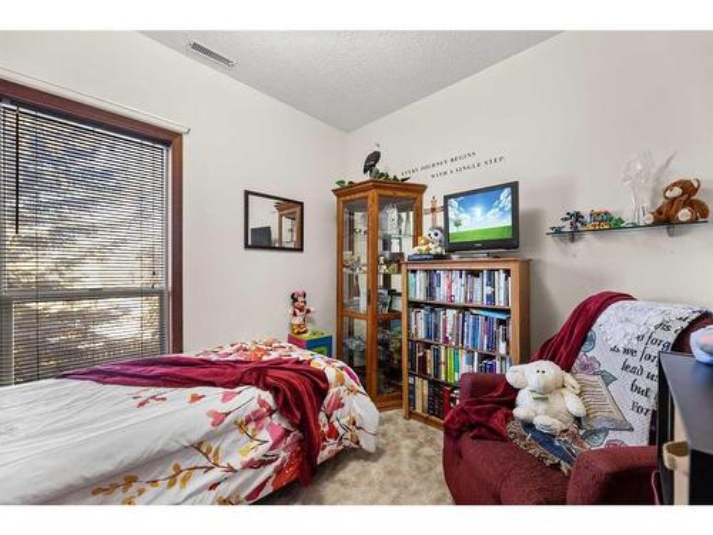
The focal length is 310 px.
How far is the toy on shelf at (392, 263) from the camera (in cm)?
271.9
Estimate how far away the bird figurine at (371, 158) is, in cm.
275.7
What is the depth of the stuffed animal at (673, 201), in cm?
145.8
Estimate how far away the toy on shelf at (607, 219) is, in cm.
170.4
